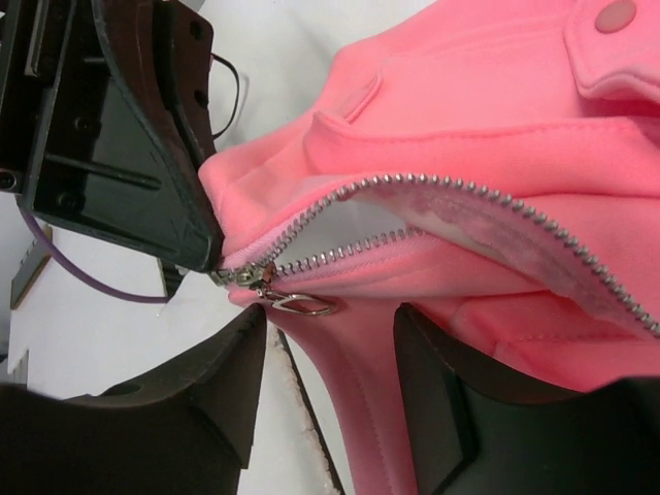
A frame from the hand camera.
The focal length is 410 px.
Q1. How far does pixel (336,360) lie from the point of view of this shot, in millimetres? Just the number.
A1. 151

Q2. Depth to pixel (375,21), please. Use millimetres. Just the number.
A2. 318

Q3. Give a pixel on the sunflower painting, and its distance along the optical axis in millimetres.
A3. no sunflower painting in view

